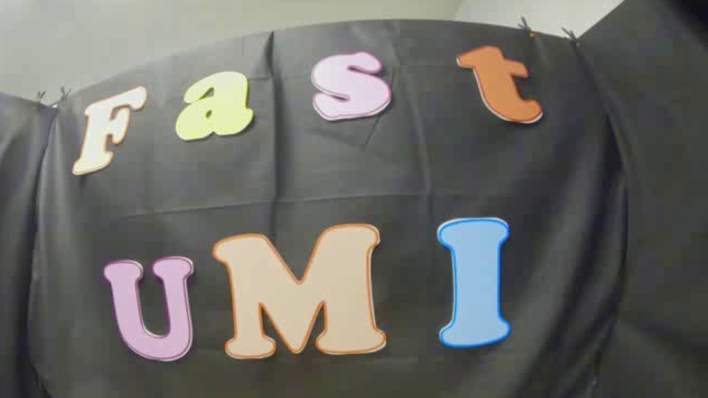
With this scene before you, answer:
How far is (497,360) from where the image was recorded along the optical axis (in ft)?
2.179

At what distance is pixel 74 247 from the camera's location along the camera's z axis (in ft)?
2.626

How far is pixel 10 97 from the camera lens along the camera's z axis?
2.623 feet

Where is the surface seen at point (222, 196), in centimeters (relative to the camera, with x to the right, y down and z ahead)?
(-29.7, -1.5, 79.2)

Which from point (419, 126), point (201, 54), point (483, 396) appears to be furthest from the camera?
point (201, 54)

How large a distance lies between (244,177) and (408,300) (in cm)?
47.5

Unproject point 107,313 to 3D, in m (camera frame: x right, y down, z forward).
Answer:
(-0.646, 0.317, 0.737)

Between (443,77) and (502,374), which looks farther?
(443,77)

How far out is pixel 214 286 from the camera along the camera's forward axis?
28.75 inches

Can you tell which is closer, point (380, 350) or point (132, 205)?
point (380, 350)

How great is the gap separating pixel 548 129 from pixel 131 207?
1094mm

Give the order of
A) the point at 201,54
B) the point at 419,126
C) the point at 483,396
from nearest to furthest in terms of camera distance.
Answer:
the point at 483,396 → the point at 419,126 → the point at 201,54

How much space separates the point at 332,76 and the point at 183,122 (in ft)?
1.340

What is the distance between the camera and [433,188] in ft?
2.518

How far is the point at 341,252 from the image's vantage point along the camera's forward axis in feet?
2.395

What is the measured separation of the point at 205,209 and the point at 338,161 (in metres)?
0.329

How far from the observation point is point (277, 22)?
96.6 centimetres

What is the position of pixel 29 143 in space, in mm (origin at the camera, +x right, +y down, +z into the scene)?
(-1070, -329, 868)

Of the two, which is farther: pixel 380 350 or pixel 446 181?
pixel 446 181

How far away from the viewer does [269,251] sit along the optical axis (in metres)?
0.738

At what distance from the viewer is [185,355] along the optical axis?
0.691 meters

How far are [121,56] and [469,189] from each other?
47.42 inches

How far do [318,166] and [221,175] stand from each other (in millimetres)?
229
